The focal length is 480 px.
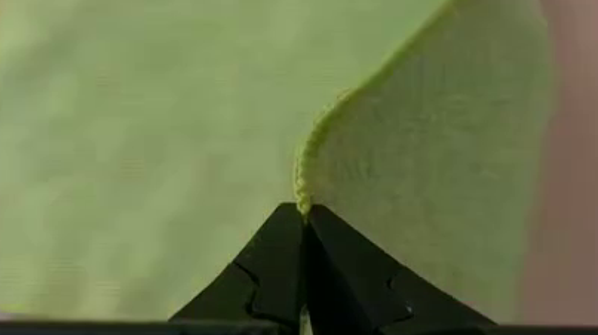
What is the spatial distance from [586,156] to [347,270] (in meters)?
0.132

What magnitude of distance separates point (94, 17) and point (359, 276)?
15.4cm

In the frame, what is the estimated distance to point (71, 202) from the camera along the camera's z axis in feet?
0.558

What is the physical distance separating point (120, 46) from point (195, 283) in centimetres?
9.2

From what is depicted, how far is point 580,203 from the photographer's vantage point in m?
0.168

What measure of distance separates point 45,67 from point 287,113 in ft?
0.308

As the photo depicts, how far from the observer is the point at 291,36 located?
177 millimetres

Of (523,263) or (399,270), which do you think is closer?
(399,270)

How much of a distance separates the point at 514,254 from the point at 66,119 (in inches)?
6.52

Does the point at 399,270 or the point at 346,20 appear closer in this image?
the point at 399,270

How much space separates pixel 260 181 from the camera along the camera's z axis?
0.166 meters

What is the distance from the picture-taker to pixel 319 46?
0.176 meters

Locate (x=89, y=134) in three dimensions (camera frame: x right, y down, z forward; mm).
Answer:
(-77, -12, 172)

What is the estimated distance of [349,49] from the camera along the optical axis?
17.5cm

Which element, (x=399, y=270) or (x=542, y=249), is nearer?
(x=399, y=270)

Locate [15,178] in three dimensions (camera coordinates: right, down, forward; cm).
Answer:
(-10.6, 0.4, 17.2)

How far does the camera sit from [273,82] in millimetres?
174

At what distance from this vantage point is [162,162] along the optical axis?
0.171 m

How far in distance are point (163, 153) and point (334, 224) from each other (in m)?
0.097

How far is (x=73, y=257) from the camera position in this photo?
0.550 feet

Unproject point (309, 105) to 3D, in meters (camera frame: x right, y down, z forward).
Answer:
(0.003, -0.022, 0.171)
